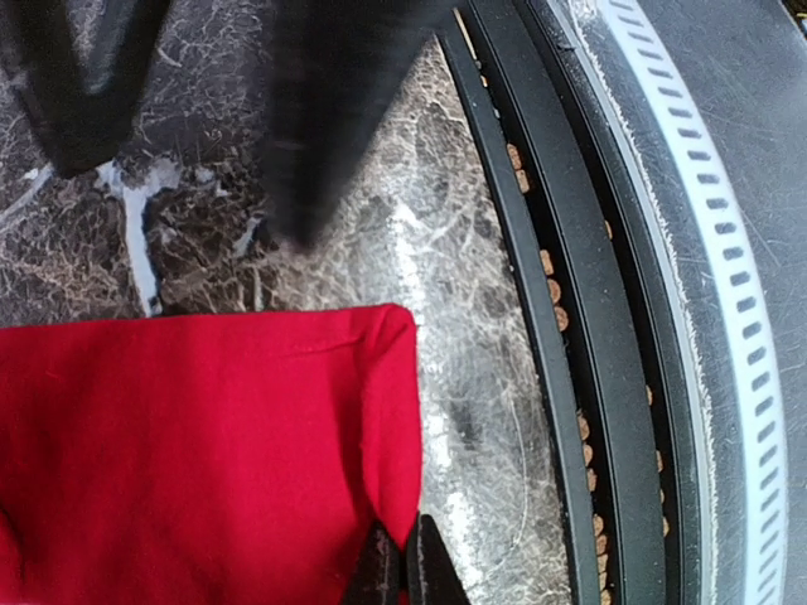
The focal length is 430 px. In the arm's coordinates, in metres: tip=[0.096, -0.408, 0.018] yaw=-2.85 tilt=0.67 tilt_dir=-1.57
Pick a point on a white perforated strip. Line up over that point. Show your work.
White perforated strip: pixel (715, 208)
Spot straight below the gripper: (398, 524)
Offset right in the image ≈ 0.136 m
Offset up in the image ≈ 0.097 m
Image right, in the arm's axes = (cos(yaw), sin(yaw)) = (cos(-2.85), sin(-2.85)) = (-0.958, -0.287)
Image up, in the arm's axes = (-sin(yaw), cos(yaw)) = (0.287, -0.958)
Move = offset right × image right + offset up × image up = 0.136 × (-0.958, -0.287) + 0.097 × (0.287, -0.958) = (-0.102, -0.132) m
Goal = tip + move = (0.096, -0.408) + (-0.102, -0.132) = (-0.006, -0.540) m
Length of the move = √((-0.102)² + (-0.132)²) = 0.167 m
Lined up to begin with (within 0.02 m)? 0.167 ≥ 0.02, so no
